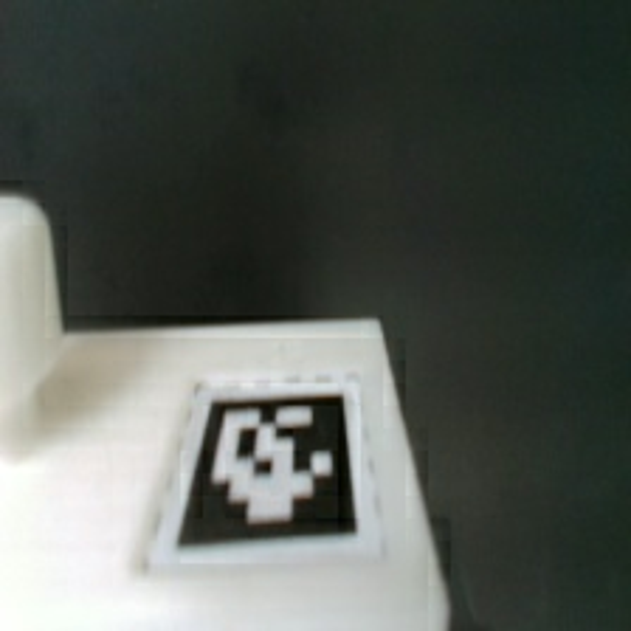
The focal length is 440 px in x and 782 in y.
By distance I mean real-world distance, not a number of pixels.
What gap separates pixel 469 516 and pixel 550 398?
0.036 metres

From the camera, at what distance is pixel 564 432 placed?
15.7 cm

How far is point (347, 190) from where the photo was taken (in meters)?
0.133

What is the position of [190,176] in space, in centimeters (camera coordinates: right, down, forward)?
(-3.7, -2.2, 12.8)

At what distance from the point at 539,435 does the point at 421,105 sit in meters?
0.079

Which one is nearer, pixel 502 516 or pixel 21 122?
pixel 21 122

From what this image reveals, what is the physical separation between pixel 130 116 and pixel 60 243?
0.099 ft

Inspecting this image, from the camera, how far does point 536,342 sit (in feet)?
0.487

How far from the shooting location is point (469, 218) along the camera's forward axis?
0.138 metres

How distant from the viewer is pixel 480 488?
0.520 ft

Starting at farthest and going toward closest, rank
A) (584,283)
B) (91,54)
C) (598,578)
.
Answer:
(598,578)
(584,283)
(91,54)

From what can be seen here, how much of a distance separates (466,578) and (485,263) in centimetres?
6.9

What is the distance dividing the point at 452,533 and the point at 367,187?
79 mm

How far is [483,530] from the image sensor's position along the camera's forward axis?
16.2cm

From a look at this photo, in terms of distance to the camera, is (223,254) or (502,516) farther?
(502,516)

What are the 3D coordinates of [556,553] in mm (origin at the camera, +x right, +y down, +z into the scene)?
(88, 51, 167)

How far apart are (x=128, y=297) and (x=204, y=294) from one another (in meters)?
0.022

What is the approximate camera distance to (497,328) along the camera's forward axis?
14.6 cm

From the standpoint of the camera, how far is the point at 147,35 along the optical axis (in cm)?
12.0

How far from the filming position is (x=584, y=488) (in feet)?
0.532

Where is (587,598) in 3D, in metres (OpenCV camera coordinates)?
(0.104, 0.063, 0.173)

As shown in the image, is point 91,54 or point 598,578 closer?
point 91,54

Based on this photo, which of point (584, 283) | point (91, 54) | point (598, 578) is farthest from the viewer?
point (598, 578)
